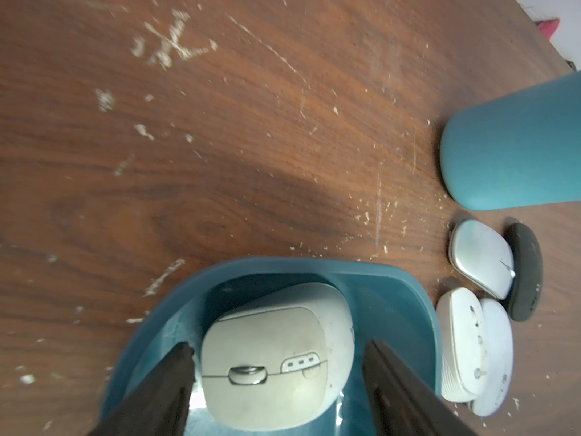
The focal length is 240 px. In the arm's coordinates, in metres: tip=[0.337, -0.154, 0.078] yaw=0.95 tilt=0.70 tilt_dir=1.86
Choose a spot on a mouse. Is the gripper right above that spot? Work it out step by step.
Mouse: pixel (277, 347)
Where the gripper would land: (249, 329)
Gap right in the image ≈ 0.013 m
Gap up in the image ≈ -0.008 m
Image right, in the arm's axes = (cos(yaw), sin(yaw)) = (cos(0.95), sin(0.95)) = (0.582, 0.813)
Image up, in the arm's axes = (-sin(yaw), cos(yaw)) = (-0.813, 0.582)
Move = gap right × image right + gap up × image up = 0.013 × (0.582, 0.813) + (-0.008) × (-0.813, 0.582) = (0.014, 0.006) m
Target = tip + move = (0.337, -0.154) + (0.014, 0.006) = (0.351, -0.148) m
Distance to move = √(0.014² + 0.006²) = 0.015 m
Lined up (within 0.02 m)? 0.015 < 0.02, so yes
